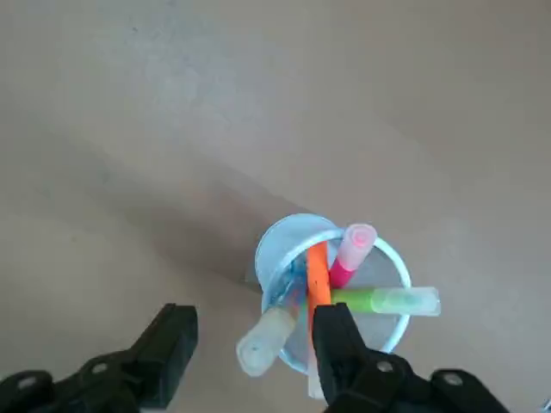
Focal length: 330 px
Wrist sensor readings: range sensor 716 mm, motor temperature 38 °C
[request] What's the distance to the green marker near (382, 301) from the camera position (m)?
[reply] Roughly 0.185 m from the viewpoint.
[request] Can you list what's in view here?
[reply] a cup, several colourful markers and black gripper fingers
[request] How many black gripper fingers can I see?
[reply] two
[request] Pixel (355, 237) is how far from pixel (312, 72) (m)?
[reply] Approximately 0.156 m.
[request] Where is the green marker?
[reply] in the cup
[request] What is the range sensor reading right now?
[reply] 716 mm
